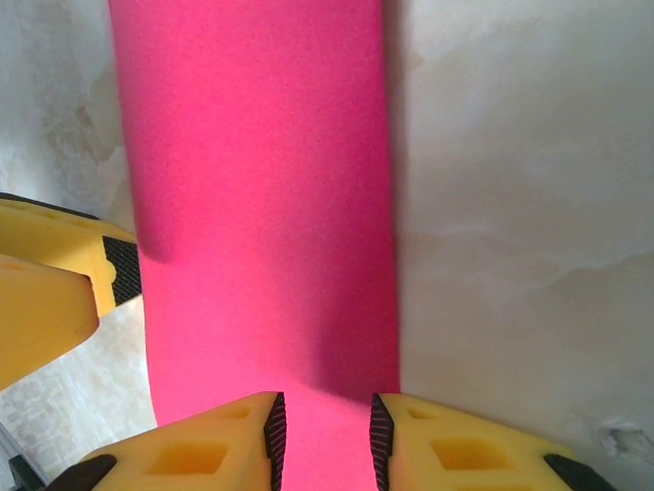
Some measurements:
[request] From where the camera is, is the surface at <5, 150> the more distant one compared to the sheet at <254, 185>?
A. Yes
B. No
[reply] A. Yes
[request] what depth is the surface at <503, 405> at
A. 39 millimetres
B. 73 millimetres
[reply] B. 73 millimetres
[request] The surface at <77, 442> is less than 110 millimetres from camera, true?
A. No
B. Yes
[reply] A. No
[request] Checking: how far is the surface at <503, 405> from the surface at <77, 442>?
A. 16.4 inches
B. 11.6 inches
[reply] B. 11.6 inches
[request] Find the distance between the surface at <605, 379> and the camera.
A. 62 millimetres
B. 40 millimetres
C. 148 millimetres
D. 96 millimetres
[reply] A. 62 millimetres
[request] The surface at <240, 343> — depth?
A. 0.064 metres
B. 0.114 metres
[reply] B. 0.114 metres
